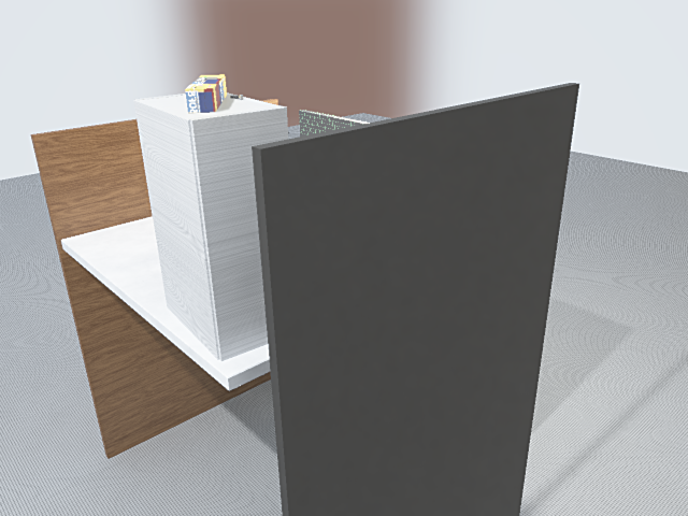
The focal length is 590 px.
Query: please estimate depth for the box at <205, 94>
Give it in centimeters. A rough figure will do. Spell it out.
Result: ninety-five centimetres
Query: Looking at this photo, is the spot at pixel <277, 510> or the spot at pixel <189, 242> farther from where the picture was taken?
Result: the spot at pixel <277, 510>
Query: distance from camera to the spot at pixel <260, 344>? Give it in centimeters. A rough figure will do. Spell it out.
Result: one hundred thirteen centimetres
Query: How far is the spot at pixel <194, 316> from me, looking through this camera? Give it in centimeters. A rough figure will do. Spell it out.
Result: one hundred fourteen centimetres
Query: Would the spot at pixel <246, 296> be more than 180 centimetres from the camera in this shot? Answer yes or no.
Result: no
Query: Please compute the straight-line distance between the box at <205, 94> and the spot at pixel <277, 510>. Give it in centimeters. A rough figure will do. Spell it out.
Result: one hundred thirty centimetres
